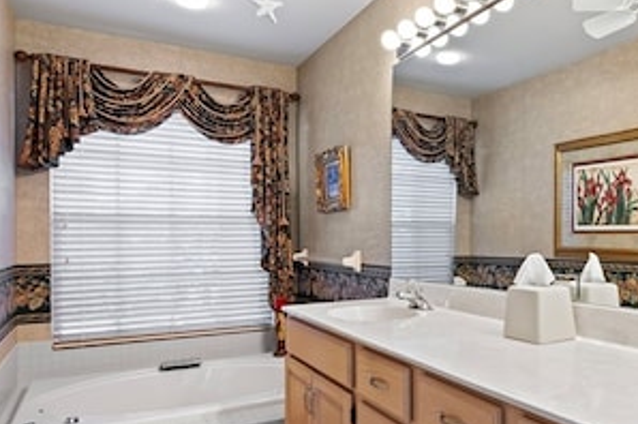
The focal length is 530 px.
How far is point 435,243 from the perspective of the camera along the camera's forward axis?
223cm

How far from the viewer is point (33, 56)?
348cm

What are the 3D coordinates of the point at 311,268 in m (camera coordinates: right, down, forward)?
(0.00, 0.39, 3.65)

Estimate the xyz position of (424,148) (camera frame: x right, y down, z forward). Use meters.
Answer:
(0.48, -0.27, 2.25)

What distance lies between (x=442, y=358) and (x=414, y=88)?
139 centimetres

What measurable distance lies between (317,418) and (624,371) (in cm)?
119

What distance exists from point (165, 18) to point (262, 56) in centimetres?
71

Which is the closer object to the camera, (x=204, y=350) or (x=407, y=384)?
(x=407, y=384)

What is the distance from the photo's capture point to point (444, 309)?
7.21 feet

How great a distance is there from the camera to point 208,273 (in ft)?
12.6

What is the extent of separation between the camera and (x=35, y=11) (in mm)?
3414

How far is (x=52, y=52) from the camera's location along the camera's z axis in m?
3.58

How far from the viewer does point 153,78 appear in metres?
3.68

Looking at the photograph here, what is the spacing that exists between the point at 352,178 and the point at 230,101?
1284 millimetres

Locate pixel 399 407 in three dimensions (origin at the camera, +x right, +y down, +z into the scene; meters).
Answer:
(0.23, 0.54, 1.43)

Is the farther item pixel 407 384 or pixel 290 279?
pixel 290 279

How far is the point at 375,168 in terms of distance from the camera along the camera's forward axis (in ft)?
8.88

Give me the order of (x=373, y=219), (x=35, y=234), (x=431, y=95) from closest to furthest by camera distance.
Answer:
(x=431, y=95) < (x=373, y=219) < (x=35, y=234)

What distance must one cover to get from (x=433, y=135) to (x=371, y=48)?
869 mm

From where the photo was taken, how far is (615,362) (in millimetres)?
1199

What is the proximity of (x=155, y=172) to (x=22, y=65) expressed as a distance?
88 centimetres

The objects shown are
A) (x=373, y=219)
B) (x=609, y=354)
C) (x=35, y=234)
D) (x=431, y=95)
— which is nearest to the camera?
(x=609, y=354)

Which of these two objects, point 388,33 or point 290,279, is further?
point 290,279
